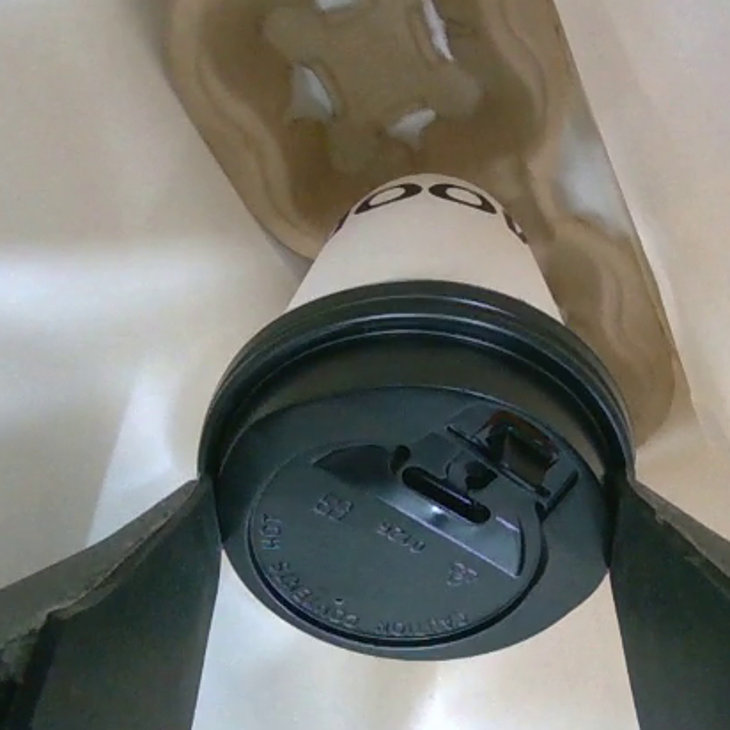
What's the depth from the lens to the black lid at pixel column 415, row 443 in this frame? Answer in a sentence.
Judging by eye, the black lid at pixel column 415, row 443 is 0.134m from the camera.
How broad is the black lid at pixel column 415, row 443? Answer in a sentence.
Measured across, the black lid at pixel column 415, row 443 comes to 0.077m.
